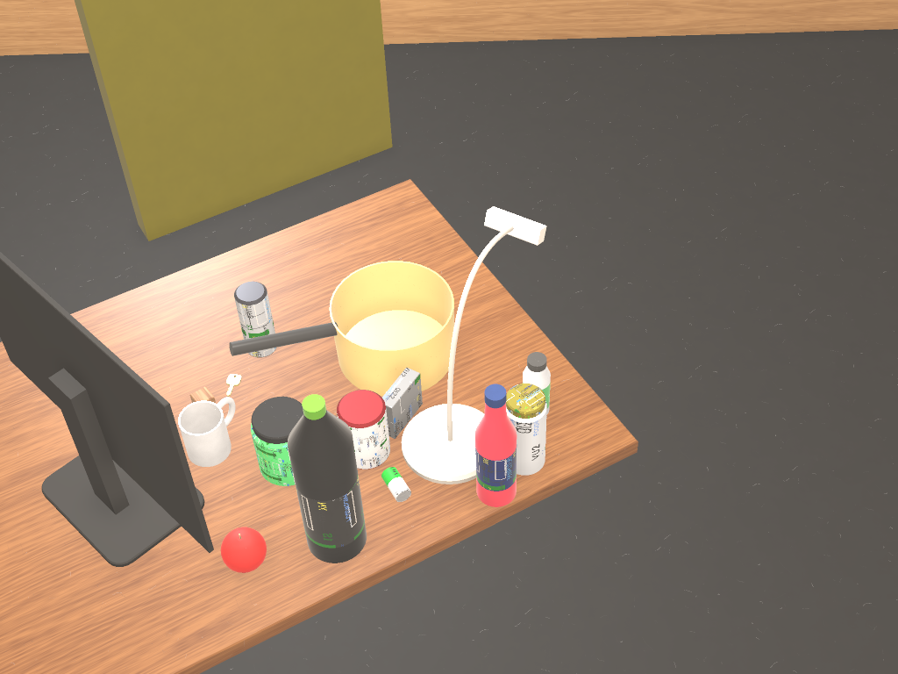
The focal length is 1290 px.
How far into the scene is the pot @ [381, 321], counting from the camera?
It's about 2.19 m away.
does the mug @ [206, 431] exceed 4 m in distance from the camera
Nope.
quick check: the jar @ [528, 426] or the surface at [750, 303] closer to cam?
Going with the jar @ [528, 426].
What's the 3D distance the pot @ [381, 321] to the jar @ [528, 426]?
My estimate is 0.42 m.
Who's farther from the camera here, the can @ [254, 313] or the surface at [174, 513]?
The can @ [254, 313] is further away.
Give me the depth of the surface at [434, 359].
Roughly 2.05 m.
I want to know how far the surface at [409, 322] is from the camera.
I'd say 2.18 m.
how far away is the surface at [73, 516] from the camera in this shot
Around 1.93 m.
